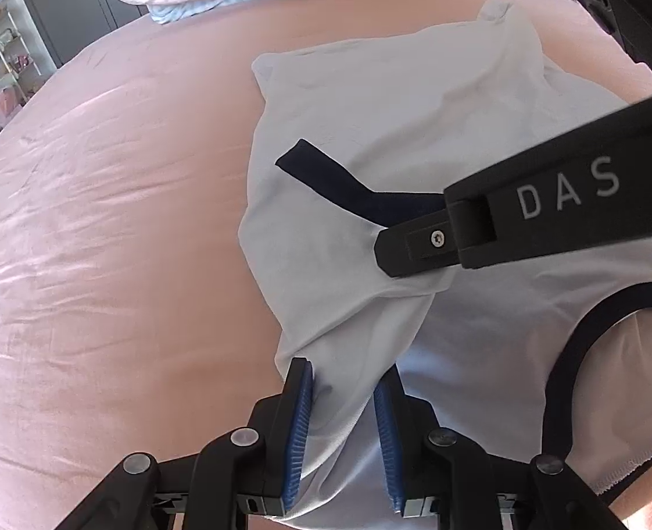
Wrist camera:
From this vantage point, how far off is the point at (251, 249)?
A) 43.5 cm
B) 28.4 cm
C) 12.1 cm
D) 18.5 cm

D

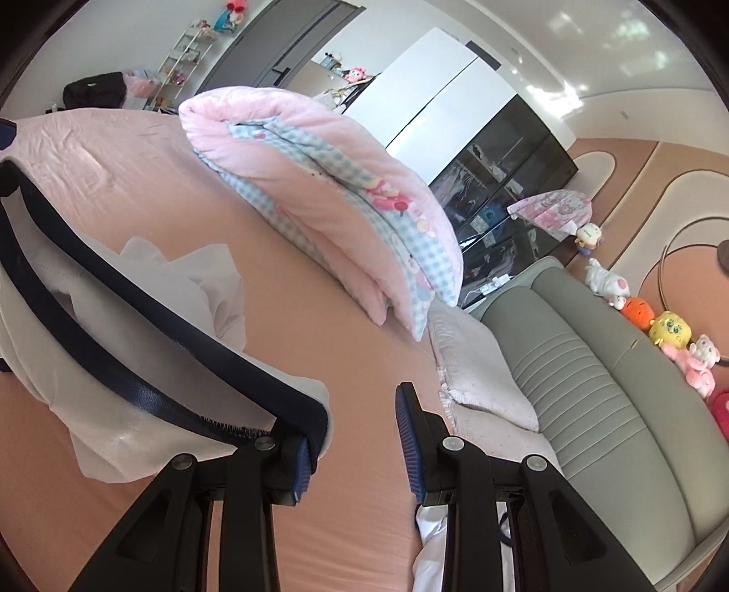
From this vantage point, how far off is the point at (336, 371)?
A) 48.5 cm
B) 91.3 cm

A

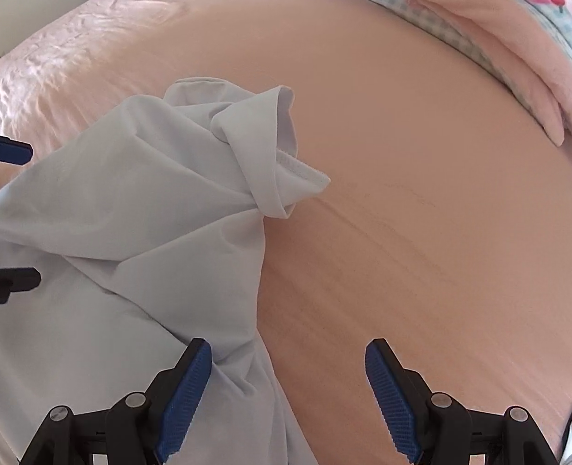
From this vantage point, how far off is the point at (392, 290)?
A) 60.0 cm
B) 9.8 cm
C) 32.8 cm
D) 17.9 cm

D

